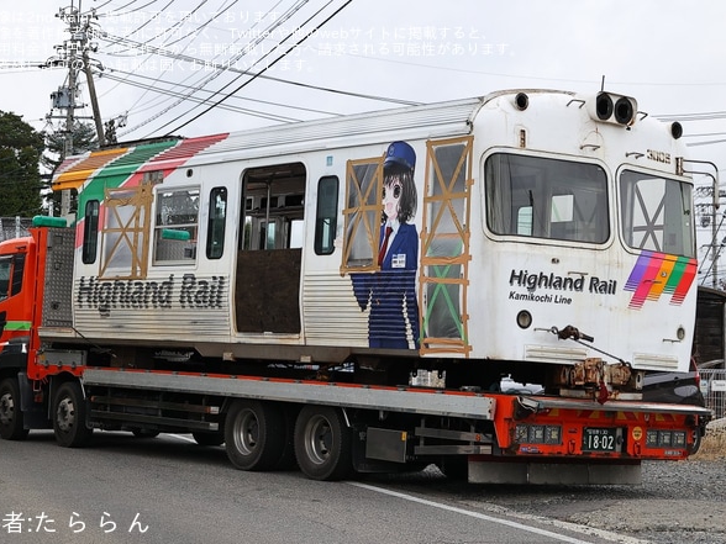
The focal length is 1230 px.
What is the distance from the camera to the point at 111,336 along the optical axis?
16171 millimetres

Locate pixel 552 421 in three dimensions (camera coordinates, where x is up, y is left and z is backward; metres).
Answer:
(-1.37, -1.74, -11.34)

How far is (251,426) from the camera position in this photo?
14183 mm

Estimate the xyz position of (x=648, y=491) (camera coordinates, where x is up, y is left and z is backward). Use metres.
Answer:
(-2.27, -2.95, -12.79)

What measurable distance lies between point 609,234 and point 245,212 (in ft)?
14.5

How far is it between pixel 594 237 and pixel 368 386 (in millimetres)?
2659

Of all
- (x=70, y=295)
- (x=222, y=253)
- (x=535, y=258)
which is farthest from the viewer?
(x=70, y=295)

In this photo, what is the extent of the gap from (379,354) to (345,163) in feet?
6.62

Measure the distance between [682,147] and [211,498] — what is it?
5.94 m

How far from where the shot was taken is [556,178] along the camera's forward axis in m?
11.7

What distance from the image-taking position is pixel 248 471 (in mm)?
13972

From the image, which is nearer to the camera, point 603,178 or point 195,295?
point 603,178

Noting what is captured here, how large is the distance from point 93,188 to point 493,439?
7759 mm

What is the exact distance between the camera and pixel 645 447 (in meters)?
12.1

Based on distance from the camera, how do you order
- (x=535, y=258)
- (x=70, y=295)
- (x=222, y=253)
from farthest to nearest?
1. (x=70, y=295)
2. (x=222, y=253)
3. (x=535, y=258)

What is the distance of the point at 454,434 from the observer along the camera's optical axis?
1155 centimetres

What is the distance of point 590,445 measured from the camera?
38.1 feet

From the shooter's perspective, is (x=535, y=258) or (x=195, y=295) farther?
(x=195, y=295)

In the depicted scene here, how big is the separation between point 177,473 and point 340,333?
2.76 m

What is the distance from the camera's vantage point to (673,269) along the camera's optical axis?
12516mm

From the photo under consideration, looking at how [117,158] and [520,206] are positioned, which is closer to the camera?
[520,206]

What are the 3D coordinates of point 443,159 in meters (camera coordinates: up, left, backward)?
(1.07, -0.77, -11.73)

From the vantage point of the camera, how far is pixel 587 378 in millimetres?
11568
